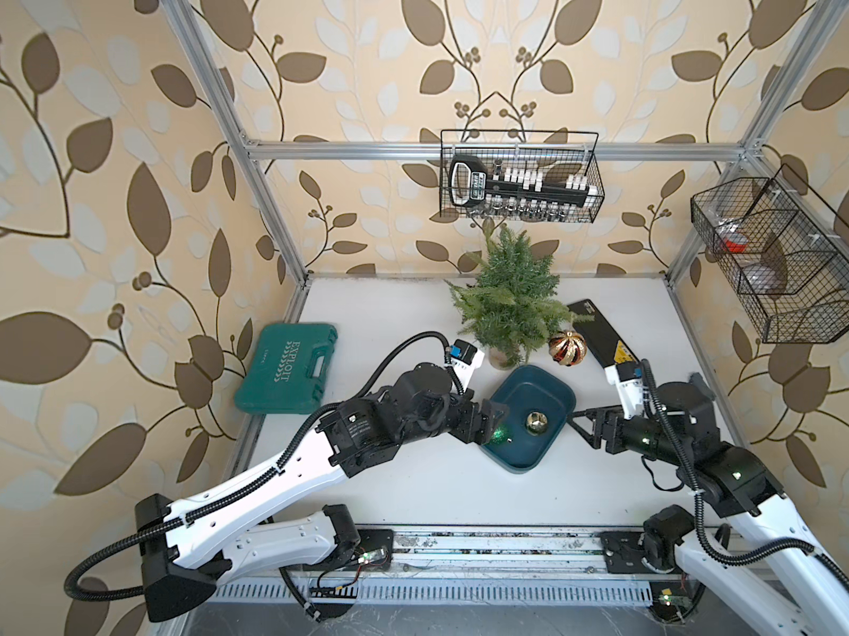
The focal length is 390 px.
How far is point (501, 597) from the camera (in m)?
0.712
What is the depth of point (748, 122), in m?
0.893
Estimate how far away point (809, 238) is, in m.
0.739
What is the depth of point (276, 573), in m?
0.730
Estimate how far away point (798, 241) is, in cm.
76.6
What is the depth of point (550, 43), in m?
0.782
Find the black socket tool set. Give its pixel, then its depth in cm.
(474, 182), 85.9 cm
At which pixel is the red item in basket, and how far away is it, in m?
(730, 247), 0.833 m
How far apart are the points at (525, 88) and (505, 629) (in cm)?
106.0
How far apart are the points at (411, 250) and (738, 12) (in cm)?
90.5
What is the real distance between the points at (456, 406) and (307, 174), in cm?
77.5
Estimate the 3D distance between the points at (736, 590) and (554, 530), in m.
0.314
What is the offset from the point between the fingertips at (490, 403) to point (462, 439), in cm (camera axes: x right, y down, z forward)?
-4.9, 3.3, -9.1
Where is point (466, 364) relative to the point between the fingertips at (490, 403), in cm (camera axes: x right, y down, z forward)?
-4.3, -7.9, -8.6
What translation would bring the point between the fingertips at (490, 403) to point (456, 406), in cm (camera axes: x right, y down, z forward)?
-5.7, -2.2, -11.4
